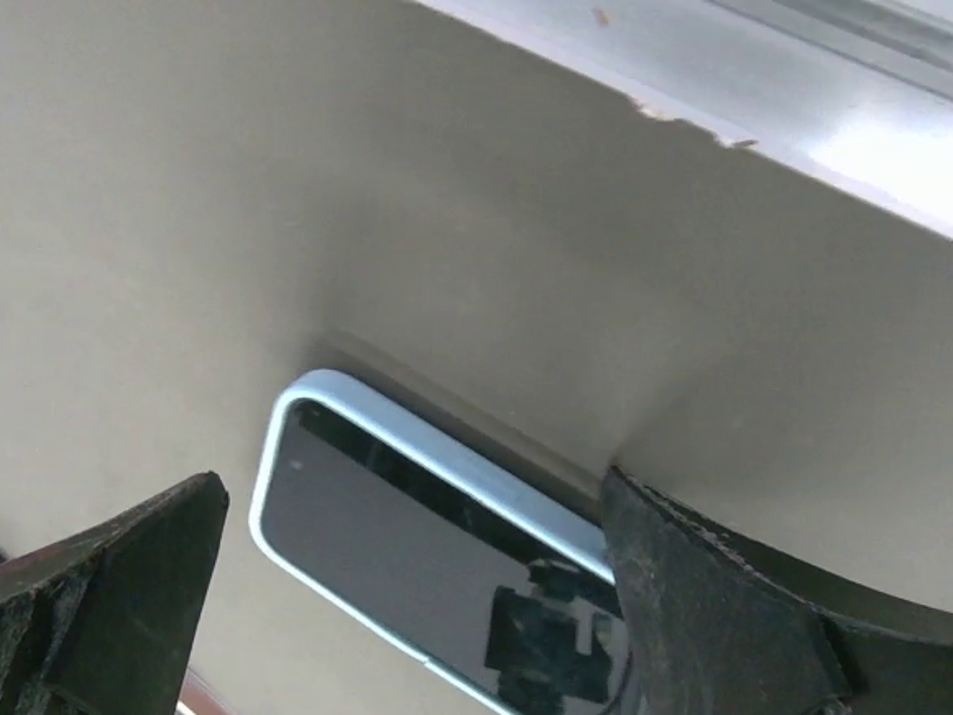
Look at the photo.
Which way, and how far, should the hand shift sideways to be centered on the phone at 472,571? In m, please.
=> About 0.015 m right.
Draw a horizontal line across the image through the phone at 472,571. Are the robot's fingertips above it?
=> Yes.
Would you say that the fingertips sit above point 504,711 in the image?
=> Yes.
